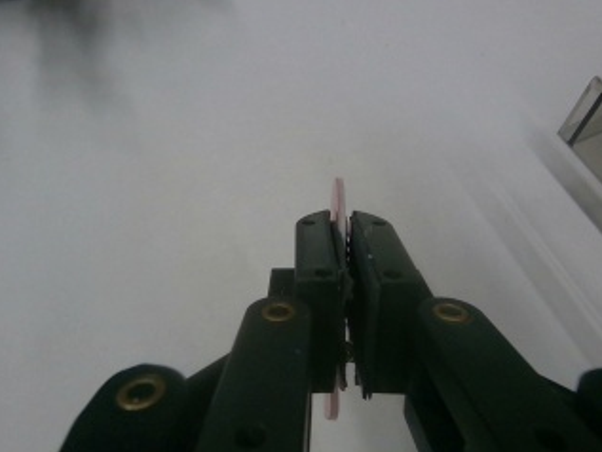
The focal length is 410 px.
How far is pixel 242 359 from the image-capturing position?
6.0 centimetres

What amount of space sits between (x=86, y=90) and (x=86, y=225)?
94 millimetres

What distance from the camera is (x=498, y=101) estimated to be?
213mm

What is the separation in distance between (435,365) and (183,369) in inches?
5.02

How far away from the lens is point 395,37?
0.24 meters

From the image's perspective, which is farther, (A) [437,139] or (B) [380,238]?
(A) [437,139]

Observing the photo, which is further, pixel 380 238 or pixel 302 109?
pixel 302 109

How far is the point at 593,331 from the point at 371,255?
0.13 meters

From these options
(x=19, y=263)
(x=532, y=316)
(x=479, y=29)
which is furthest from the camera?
(x=479, y=29)

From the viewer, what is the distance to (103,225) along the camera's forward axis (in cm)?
19.9

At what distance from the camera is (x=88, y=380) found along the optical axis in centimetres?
16.6

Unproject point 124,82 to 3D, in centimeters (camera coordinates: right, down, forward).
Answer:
(-10.5, -8.5, 24.4)

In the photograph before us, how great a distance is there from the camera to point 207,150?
0.21 m

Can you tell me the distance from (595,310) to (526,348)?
3.2cm

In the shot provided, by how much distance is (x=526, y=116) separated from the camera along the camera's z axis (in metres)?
0.21

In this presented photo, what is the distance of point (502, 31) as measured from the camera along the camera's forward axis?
23.7cm

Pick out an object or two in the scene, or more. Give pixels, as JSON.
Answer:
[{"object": "thin pink disc", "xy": [337, 202]}]

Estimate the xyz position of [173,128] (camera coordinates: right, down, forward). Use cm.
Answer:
(-6.9, -5.3, 22.4)
